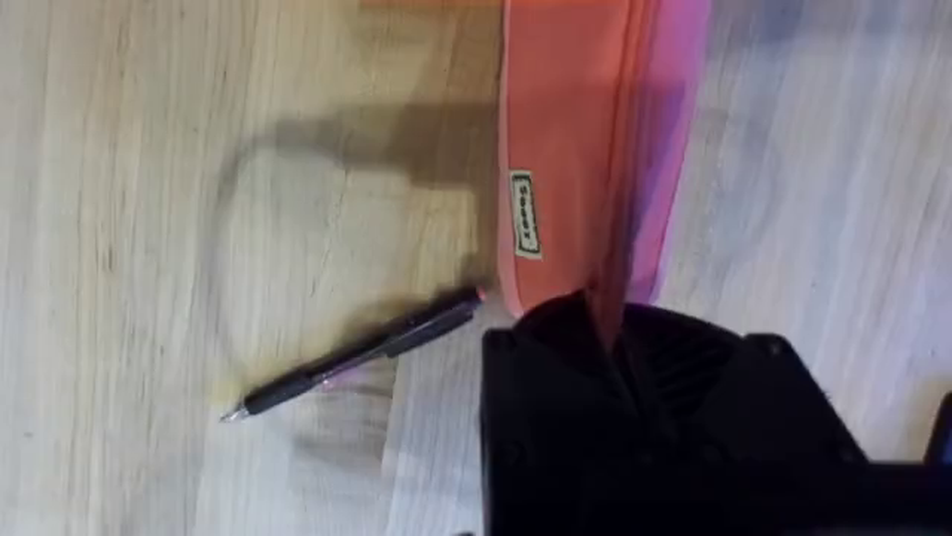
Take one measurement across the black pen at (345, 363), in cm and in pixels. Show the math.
Real size ≈ 14.2 cm
Endpoints: (236, 419), (483, 294)
Size in the image = √((483 - 236)² + (419 - 294)²) = 277 px
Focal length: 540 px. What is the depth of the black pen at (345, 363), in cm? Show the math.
Distance from the camera = focal length × real size / size in the image = 540 × 14.2 / 277 = 27.7 cm
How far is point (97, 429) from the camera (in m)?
0.277
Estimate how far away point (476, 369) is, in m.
0.278
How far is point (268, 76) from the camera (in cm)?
25.6
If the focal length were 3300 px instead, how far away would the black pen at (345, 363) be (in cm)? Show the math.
Distance from the camera = focal length × real size / size in the image = 3300 × 14.2 / 277 = 169.2 cm
